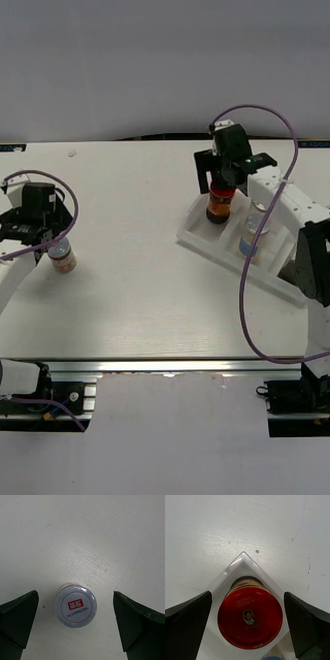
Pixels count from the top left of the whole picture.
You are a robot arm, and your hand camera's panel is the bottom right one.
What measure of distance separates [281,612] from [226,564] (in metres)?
0.16

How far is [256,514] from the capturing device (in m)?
0.26

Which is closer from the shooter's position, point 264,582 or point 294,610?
point 294,610

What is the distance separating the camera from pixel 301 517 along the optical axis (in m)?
0.26

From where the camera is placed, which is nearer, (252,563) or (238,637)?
(238,637)

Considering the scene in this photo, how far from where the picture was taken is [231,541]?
0.26 metres

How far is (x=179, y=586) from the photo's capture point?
10.44 inches

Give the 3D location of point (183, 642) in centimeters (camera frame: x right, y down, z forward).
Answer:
(-4.4, 4.5, 9.2)

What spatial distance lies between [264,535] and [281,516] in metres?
0.05

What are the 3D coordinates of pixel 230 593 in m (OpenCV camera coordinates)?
(-0.017, 0.016, 0.135)

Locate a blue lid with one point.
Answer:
[272,657]

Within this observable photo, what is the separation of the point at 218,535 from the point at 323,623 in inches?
9.37

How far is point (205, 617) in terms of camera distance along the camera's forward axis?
0.13 metres

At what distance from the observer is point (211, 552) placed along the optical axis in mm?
261

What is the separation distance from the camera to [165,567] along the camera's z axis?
0.857 ft

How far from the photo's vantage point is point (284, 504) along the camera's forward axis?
25.6 cm

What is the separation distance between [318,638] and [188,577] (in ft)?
0.82

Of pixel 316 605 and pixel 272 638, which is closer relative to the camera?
pixel 272 638
